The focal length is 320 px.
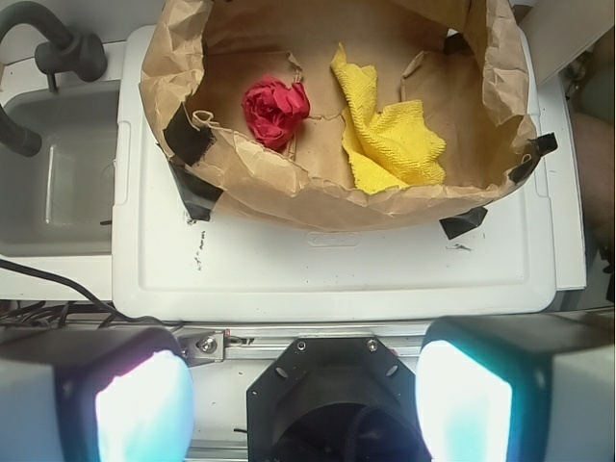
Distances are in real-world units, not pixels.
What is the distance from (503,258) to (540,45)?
0.211 metres

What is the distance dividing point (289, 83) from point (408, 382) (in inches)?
11.14

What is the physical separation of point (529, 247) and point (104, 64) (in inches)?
17.89

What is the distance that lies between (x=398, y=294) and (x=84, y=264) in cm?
29.9

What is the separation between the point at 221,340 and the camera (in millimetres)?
283

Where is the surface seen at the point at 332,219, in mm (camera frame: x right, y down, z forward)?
(22, -9, 180)

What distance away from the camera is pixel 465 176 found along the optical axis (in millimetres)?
275

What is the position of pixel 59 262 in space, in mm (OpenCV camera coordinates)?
(-233, 26, 304)

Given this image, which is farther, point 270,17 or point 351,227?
point 270,17

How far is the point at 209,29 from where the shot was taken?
0.882 feet

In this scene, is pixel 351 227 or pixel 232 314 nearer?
pixel 351 227

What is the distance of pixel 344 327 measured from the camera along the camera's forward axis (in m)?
0.274

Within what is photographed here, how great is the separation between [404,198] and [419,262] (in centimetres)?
14.0

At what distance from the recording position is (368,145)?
260mm

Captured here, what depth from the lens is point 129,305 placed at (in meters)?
0.289

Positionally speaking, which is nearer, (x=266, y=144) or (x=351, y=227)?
(x=351, y=227)

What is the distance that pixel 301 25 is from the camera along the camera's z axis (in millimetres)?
285

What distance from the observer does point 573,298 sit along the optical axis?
0.917ft

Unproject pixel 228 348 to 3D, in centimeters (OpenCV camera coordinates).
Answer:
(-5.8, 10.2, 28.4)

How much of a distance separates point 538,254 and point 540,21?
0.225m

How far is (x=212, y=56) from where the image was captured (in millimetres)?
298
